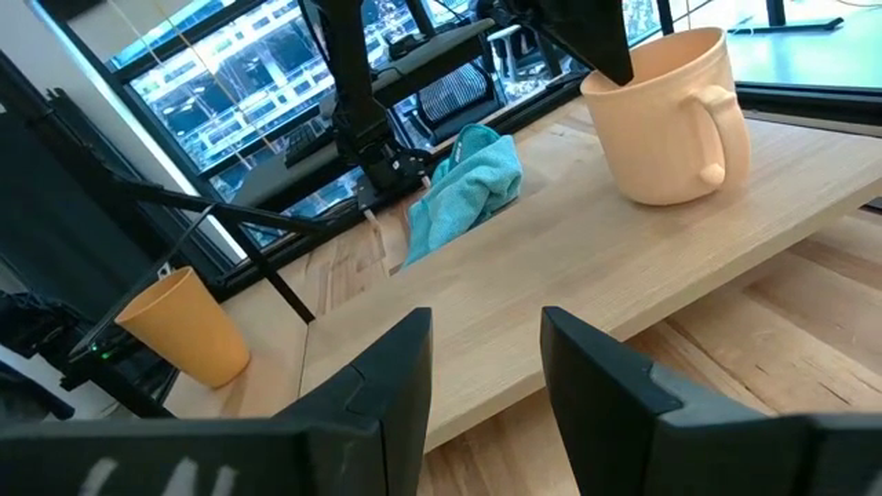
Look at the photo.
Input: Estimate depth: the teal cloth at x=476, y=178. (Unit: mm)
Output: Roughly 488 millimetres.
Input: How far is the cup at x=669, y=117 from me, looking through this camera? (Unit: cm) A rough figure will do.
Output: Roughly 26 centimetres.
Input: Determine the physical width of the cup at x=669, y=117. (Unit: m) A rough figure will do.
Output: Roughly 0.08 metres.
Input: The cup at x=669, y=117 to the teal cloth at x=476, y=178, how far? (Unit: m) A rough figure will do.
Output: Roughly 0.25 metres.
